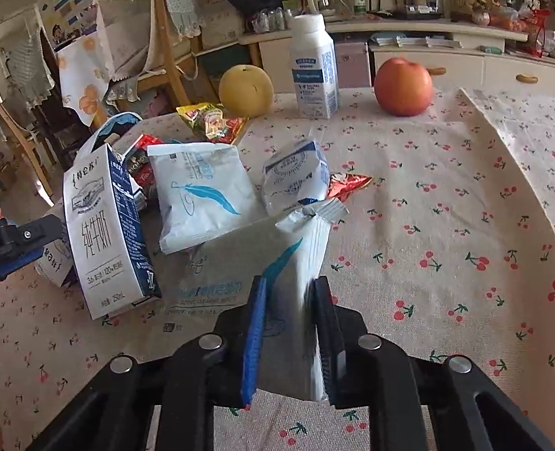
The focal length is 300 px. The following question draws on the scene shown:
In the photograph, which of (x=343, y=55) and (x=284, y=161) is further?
(x=343, y=55)

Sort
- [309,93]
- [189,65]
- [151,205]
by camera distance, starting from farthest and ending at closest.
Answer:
[189,65] > [309,93] > [151,205]

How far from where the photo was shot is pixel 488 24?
2.877 feet

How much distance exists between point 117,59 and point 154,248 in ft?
4.531

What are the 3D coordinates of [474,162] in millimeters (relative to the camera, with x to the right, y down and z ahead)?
(191, -60, 237)

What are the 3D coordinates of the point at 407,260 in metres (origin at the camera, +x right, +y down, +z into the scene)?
(0.087, 0.024, 0.185)

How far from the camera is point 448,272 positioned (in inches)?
6.65

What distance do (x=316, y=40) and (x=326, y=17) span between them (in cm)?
115.2

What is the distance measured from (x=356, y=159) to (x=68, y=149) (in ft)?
6.033

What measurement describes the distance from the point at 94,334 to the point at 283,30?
1.420 m

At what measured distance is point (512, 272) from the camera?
5.94 inches

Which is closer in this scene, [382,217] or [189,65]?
[382,217]

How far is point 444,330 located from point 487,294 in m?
0.039

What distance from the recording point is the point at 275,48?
1.252 m

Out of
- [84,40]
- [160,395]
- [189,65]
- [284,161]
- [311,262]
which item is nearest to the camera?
[160,395]

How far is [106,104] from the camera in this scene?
52.23 inches

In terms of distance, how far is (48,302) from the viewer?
225mm

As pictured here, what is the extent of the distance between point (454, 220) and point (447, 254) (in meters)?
0.035

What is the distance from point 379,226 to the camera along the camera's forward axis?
0.211 meters

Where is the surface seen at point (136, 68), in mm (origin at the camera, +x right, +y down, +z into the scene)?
(-737, -789, 1236)

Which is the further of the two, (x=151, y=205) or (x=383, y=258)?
(x=151, y=205)

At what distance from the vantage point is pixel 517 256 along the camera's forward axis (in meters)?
0.157

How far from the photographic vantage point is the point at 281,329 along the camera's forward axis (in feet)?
0.347
